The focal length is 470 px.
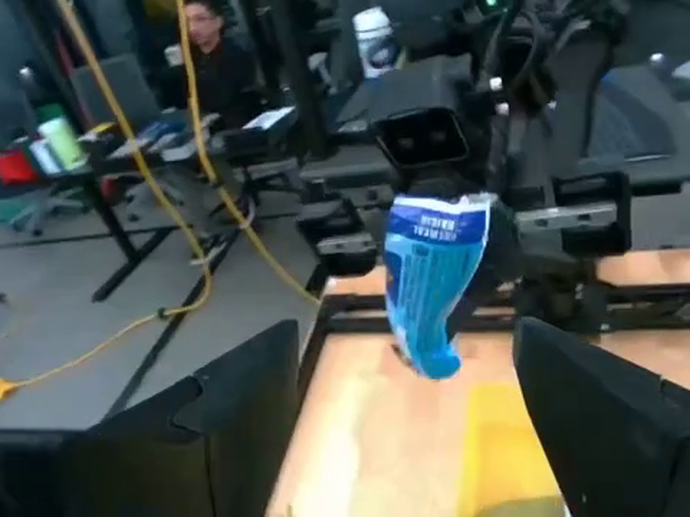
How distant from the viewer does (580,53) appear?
42.8 cm

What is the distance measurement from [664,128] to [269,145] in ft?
4.672

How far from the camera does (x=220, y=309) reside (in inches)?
101.22

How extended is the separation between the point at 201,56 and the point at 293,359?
2.746 m

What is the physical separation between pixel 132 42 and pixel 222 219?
5.592 feet

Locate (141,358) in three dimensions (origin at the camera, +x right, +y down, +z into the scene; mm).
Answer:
(-1027, 505, 2348)

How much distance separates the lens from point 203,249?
3.160 meters

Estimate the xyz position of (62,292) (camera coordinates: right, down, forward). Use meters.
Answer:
(-1.911, 0.229, 3.149)

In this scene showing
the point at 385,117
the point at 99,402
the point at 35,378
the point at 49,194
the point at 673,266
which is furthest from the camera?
the point at 49,194

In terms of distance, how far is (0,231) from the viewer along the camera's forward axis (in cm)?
446.9

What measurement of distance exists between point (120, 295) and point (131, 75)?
1545mm

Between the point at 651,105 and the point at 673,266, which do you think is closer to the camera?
the point at 673,266

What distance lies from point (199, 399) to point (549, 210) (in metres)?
0.223

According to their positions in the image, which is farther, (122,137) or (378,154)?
(122,137)

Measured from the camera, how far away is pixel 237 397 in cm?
6.9

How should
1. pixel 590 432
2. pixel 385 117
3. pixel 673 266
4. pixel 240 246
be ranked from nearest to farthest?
pixel 590 432
pixel 385 117
pixel 673 266
pixel 240 246

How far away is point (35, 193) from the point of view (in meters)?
4.933

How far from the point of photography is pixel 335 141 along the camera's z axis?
1.100 m

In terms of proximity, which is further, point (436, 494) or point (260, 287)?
point (260, 287)

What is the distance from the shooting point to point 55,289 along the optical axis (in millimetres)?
3217

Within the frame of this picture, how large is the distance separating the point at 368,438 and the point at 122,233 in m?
3.171

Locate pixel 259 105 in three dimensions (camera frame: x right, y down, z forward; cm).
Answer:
(-44.6, -79.8, 243.5)

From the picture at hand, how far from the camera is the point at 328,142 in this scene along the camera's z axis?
1060mm
